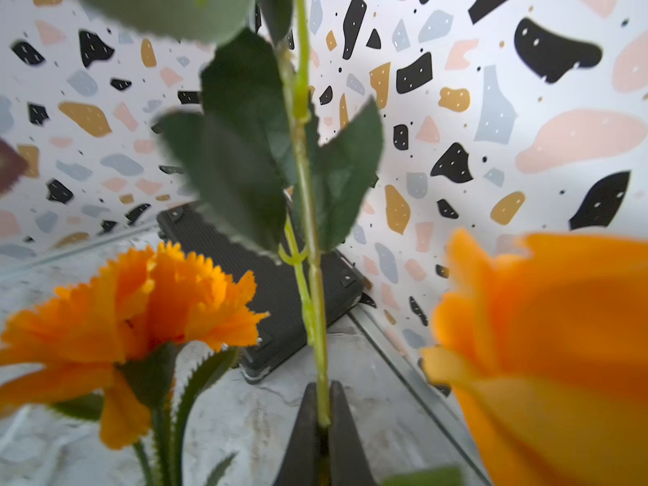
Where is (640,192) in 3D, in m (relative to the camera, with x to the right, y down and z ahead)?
(0.223, -0.033, 0.191)

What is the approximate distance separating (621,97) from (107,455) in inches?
21.11

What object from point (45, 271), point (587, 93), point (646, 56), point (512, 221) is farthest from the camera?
point (45, 271)

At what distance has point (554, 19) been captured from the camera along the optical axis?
7.63 inches

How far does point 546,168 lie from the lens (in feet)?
0.742

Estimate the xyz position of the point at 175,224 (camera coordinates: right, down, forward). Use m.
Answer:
(-0.236, -0.027, 0.433)

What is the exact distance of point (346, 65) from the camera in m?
0.343

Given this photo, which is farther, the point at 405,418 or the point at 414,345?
the point at 414,345

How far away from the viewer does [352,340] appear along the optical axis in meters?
0.426

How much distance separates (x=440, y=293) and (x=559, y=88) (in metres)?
0.225

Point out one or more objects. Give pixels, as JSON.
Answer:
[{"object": "thin stem", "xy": [316, 303]}, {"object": "orange blooms", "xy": [130, 303]}]

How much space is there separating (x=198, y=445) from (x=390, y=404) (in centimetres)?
24.2

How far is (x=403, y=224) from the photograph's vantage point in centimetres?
36.0

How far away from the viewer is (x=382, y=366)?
1.335 feet

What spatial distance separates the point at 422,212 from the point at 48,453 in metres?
0.473

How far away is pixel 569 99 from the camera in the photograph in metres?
0.202

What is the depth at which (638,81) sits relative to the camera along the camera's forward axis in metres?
0.175

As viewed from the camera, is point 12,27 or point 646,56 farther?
point 12,27
